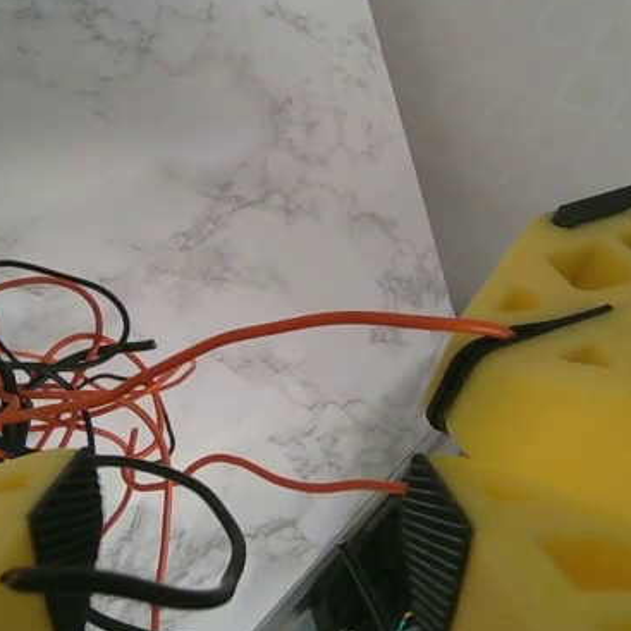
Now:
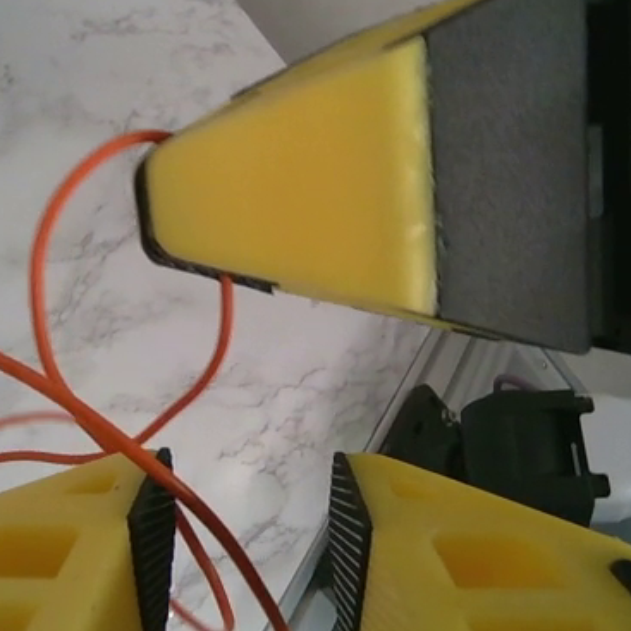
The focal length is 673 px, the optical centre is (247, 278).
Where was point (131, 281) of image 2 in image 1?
[249, 242]
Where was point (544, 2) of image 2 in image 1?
moved
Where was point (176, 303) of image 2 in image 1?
[275, 281]
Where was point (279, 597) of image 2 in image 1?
[279, 598]
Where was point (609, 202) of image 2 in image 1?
moved
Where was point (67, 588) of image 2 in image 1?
on the gripper
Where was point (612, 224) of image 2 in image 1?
moved
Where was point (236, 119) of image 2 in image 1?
moved
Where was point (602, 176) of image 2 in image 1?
moved
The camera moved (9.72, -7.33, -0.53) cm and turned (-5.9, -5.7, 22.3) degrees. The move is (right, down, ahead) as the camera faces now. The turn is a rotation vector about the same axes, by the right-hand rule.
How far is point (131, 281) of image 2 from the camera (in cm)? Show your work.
In image 1: (249, 242)
Lens distortion: small
With the camera's turn undone = (249, 242) rotated by (5.9, 5.7, -22.3) degrees = (287, 162)
Parallax in x = 287 - 131 = 156 px
Pixels from centre = 287 - 247 = 40 px
Depth = (focal length · move right - pixels from centre · move ahead) / parallax = (673 · 9.72 - 40 · (-0.53)) / 156 = (6541.56 - (-21.2)) / 156 = 6562.76 / 156 = 42.1 cm
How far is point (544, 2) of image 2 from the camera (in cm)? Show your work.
In image 1: it moved, so can't triangulate
Estimated depth ≈ 8.8 cm
